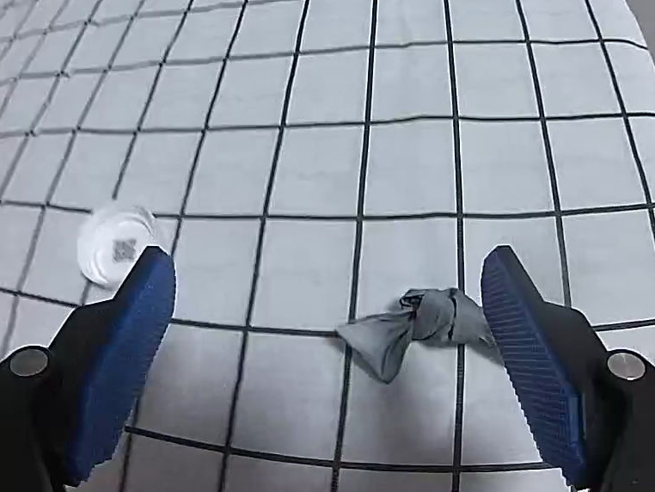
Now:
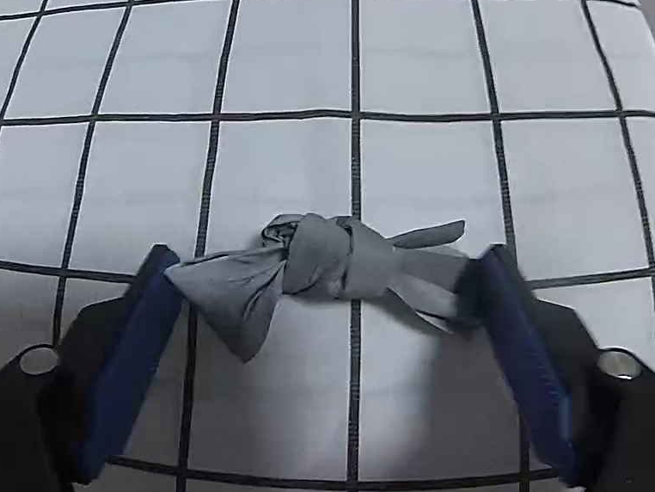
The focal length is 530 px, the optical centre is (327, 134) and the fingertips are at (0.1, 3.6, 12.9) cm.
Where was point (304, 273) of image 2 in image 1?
[426, 328]
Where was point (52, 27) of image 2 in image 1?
[217, 142]
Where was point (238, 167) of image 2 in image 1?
[377, 254]
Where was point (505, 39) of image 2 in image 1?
[566, 154]
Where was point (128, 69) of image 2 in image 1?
[288, 180]
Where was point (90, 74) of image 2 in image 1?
[257, 183]
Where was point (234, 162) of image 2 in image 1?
[374, 251]
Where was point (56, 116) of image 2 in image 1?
[231, 214]
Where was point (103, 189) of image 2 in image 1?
[275, 269]
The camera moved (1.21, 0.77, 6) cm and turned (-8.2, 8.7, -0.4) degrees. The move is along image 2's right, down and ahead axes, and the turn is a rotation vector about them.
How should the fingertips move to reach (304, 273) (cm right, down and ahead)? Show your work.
Match in image 1: (426, 328)
Lens distortion: too large to triangulate
Estimated depth ≈ 11.2 cm
Right of the camera = (x − centre x) × depth ÷ focal length = (304 − 327) × 11.2 ÷ 530 = -0.5 cm
Down from the camera = (y − centre y) × depth ÷ focal length = (273 − 134) × 11.2 ÷ 530 = 2.9 cm
From the fingertips = (right, down, depth) − fingertips = (-0.5, 2.9, 11.2) − (0.1, 3.6, 12.9) = (-0.6, -0.7, -1.7) cm
Is that point where the fingertips would close? maybe
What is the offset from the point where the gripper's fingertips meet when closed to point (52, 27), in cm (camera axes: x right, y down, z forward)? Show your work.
Match in image 1: (217, 142)
Lens distortion: too large to triangulate
Estimated depth ≈ 16.8 cm
Right of the camera ≈ -9.8 cm
Down from the camera ≈ -3.8 cm
From the fingertips = (right, down, depth) − fingertips = (-9.8, -3.8, 16.8) − (0.1, 3.6, 12.9) = (-9.9, -7.4, 3.9) cm
Is that point where the fingertips would close? no
